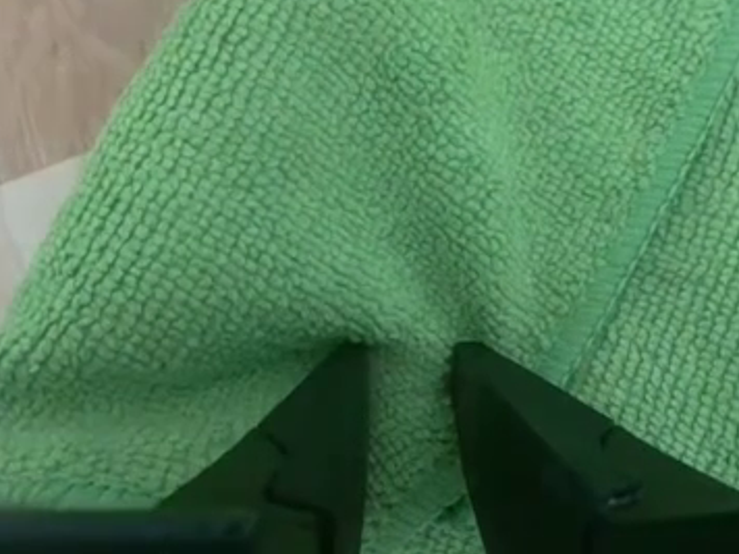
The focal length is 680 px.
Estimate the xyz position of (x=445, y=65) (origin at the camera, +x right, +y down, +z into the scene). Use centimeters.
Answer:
(1.2, -3.4, 10.7)

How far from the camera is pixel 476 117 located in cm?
10.8

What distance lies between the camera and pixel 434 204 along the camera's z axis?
0.11 meters

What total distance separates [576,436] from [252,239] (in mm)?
51

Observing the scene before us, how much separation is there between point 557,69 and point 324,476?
0.271 feet

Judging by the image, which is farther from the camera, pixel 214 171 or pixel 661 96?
pixel 661 96

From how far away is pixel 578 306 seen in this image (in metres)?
0.11

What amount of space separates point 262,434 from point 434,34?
2.70 inches

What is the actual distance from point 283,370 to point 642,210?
65 mm

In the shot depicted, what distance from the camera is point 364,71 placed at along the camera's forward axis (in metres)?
0.10

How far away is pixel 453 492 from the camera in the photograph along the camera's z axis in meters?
0.11

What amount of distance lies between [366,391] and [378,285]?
18 mm

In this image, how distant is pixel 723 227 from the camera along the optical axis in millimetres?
114

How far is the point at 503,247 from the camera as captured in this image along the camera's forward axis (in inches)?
4.24

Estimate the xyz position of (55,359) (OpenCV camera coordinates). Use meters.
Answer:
(-0.043, 0.011, 0.091)

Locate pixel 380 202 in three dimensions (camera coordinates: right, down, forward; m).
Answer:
(0.002, -0.012, 0.106)

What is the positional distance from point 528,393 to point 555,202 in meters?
0.04

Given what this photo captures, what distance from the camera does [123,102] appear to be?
9.6 cm

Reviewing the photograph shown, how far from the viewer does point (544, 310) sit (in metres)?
0.11
